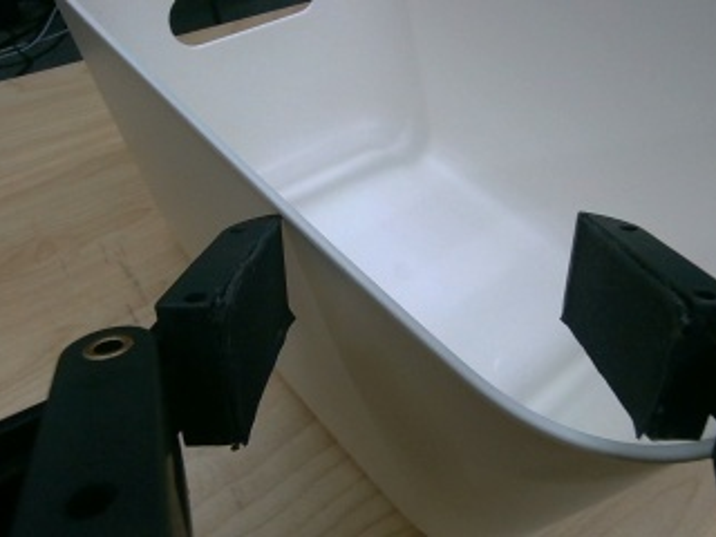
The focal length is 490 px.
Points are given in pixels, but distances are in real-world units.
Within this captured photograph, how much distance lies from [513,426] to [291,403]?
6.37 inches

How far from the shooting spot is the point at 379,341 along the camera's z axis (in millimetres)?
99

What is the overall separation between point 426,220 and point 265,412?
0.139 m

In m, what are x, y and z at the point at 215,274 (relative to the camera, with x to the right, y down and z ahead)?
(-0.023, 0.001, 0.083)

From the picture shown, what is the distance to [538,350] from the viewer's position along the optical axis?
0.765ft

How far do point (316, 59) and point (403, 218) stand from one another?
4.17 inches

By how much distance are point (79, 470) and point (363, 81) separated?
11.41 inches

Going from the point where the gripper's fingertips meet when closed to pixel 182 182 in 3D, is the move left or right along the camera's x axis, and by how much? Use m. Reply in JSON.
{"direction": "left", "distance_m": 0.077}

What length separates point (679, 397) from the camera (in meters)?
0.074

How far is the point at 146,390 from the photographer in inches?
2.52

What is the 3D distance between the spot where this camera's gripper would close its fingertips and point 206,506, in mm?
154

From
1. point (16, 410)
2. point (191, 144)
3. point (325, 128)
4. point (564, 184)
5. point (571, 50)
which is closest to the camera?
point (191, 144)

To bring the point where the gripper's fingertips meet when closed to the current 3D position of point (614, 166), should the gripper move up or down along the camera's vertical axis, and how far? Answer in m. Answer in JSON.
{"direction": "up", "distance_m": 0.050}

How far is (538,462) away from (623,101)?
0.737 ft

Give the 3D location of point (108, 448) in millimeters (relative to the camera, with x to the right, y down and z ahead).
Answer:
(-27, 20, 56)

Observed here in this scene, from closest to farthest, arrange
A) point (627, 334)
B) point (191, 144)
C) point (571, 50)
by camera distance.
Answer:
1. point (627, 334)
2. point (191, 144)
3. point (571, 50)

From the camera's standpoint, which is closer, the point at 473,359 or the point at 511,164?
the point at 473,359

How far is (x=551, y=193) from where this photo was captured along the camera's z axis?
27.6cm

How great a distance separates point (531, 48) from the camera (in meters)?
0.261

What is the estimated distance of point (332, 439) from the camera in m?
0.213

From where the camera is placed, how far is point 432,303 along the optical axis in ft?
0.822

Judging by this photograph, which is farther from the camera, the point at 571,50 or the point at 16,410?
the point at 571,50

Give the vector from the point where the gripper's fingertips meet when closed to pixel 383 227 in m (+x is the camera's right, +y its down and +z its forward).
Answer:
(0.001, -0.019, 0.175)

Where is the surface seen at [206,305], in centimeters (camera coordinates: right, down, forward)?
(-2.2, 0.5, 7.4)

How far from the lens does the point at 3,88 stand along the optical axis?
14.77 inches

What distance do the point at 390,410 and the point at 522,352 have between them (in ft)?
0.436

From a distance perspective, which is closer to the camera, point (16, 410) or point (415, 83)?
point (16, 410)
